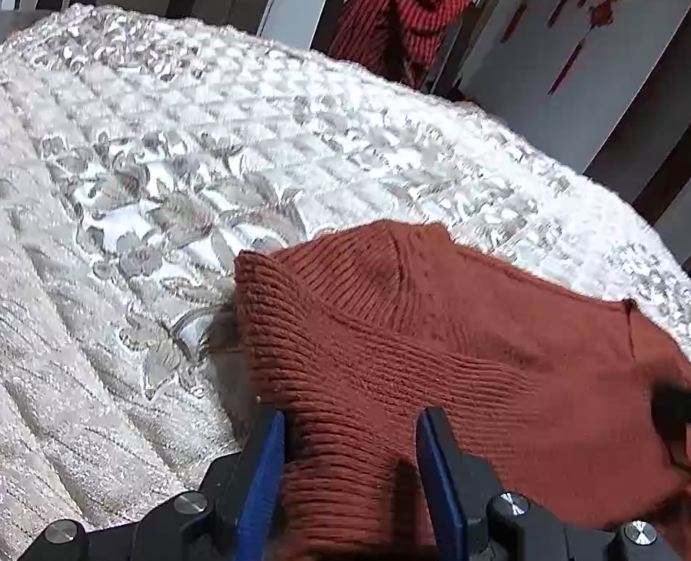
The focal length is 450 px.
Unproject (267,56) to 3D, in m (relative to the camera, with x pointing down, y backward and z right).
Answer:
(-0.228, -0.408, -0.079)

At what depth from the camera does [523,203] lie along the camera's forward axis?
379mm

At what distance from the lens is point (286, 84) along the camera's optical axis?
0.364m

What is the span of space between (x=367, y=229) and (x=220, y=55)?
0.870 feet

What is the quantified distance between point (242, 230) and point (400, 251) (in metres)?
0.076

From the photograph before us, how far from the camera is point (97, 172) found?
0.634 feet

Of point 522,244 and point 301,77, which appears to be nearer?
point 522,244

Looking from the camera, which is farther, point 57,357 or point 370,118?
point 370,118

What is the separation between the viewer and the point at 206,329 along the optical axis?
6.16 inches

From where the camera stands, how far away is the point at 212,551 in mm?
66

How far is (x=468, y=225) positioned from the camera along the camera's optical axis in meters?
0.299

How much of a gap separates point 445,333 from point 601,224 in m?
0.386

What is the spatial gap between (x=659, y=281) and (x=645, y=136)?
2.726m

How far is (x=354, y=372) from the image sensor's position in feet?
0.469

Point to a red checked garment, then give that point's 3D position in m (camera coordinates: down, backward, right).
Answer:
(401, 9), at (-0.651, -0.918, 0.131)

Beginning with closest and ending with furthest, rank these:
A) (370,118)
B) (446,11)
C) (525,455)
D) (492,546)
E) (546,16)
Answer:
(492,546) → (525,455) → (370,118) → (446,11) → (546,16)

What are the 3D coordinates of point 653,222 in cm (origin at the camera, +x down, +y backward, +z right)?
(-42.9, -251.8, 210.9)

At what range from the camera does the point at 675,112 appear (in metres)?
2.226
